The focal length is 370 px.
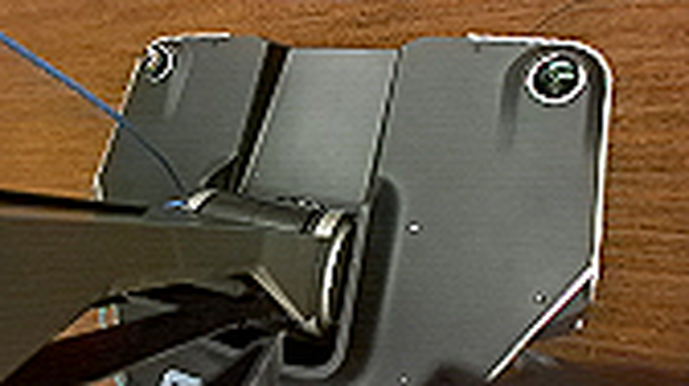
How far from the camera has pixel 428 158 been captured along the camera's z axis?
42.6 centimetres

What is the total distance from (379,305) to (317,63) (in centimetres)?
35.2

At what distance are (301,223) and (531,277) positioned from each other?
23.9cm

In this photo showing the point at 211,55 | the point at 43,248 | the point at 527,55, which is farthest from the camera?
the point at 211,55

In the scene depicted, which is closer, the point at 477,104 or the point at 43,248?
the point at 43,248

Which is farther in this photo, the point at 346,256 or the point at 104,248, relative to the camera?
the point at 346,256

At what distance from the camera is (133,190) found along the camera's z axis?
530 millimetres

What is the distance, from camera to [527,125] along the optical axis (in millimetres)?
409

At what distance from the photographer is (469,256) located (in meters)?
0.393

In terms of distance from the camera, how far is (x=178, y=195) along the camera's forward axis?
1.654 feet

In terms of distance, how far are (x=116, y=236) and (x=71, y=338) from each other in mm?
80

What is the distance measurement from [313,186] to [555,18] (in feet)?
1.599

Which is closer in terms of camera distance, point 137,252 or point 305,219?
point 137,252

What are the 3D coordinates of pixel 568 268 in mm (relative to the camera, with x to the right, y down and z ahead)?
(225, 76, 372)

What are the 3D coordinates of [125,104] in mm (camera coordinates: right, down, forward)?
(-340, -138, 576)

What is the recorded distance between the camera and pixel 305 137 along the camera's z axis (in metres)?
0.509

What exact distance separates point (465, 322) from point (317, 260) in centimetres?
17.1

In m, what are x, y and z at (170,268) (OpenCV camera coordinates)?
(-0.086, 0.038, 0.184)

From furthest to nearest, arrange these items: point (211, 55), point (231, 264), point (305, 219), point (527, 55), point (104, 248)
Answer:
point (211, 55) → point (527, 55) → point (305, 219) → point (231, 264) → point (104, 248)

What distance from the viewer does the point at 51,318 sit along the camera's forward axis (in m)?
0.132

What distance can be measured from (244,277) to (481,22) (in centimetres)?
62.5

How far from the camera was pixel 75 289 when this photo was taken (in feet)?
0.478

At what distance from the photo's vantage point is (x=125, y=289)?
166 mm
